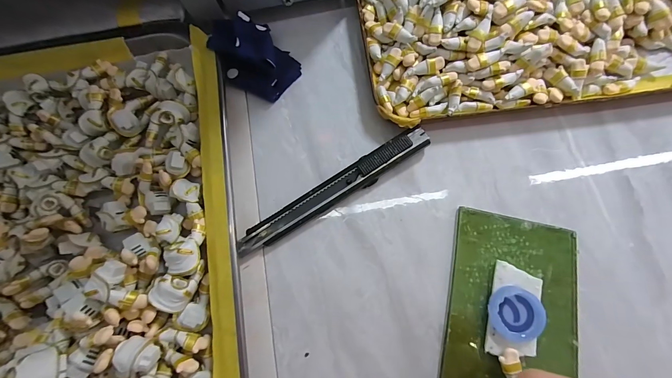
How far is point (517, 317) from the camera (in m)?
0.154
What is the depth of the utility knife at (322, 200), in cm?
18.0
